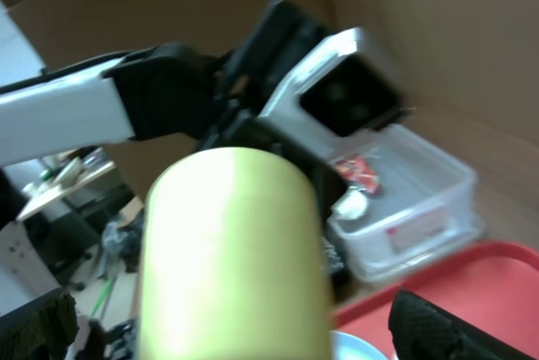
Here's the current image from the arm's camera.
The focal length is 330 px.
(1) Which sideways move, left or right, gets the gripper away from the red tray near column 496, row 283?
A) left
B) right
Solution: A) left
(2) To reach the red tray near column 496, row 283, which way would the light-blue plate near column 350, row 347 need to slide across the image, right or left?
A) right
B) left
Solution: A) right
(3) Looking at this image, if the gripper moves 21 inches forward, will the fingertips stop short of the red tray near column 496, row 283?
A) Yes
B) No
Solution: B) No
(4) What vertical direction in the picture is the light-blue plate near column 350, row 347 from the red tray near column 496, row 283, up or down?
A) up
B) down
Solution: B) down
